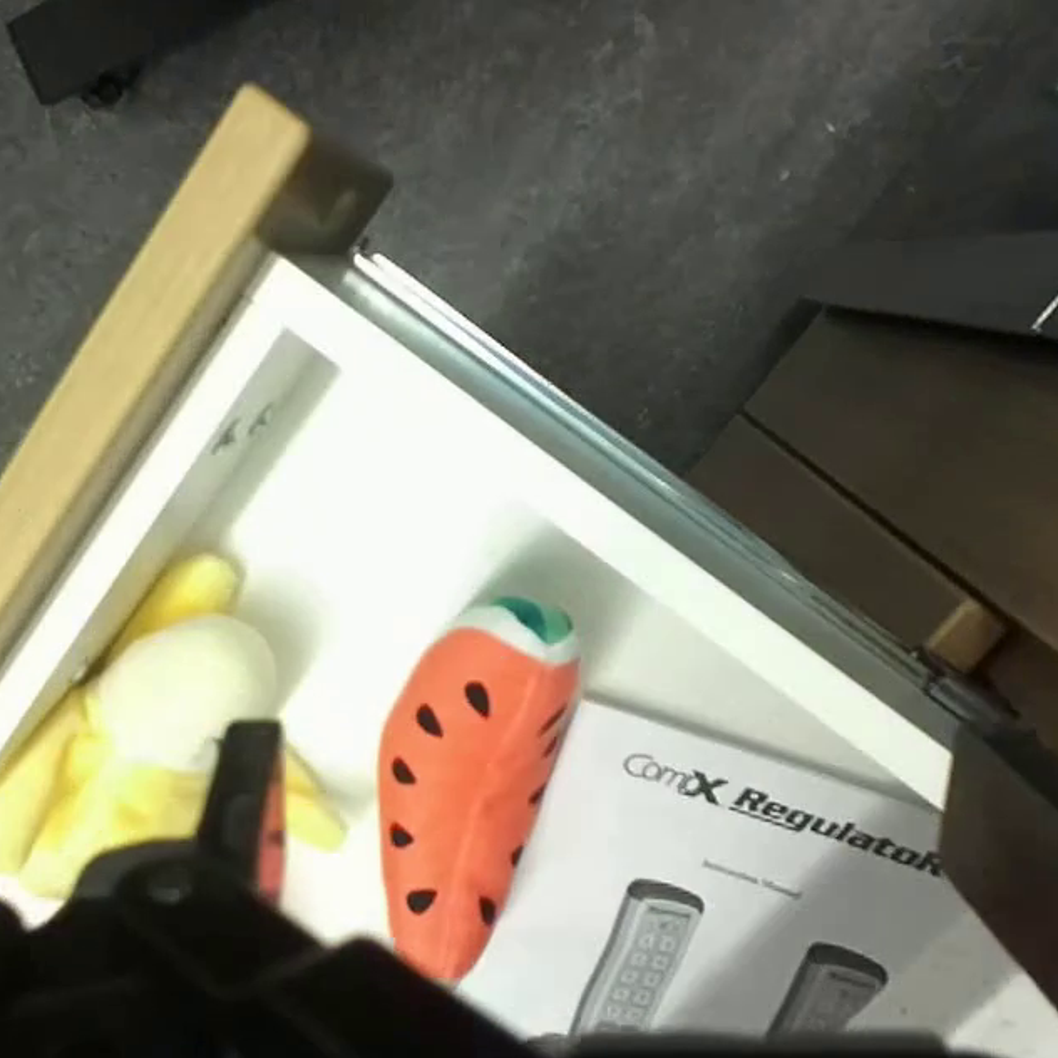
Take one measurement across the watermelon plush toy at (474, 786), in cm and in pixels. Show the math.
Real span ≈ 5.4 cm
Endpoints: (380, 754), (538, 808)
Apparent span = √((538 − 380)² + (808 − 754)²) = 167 px
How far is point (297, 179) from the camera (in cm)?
26.9
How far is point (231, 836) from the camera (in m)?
0.126
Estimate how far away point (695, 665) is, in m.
0.400
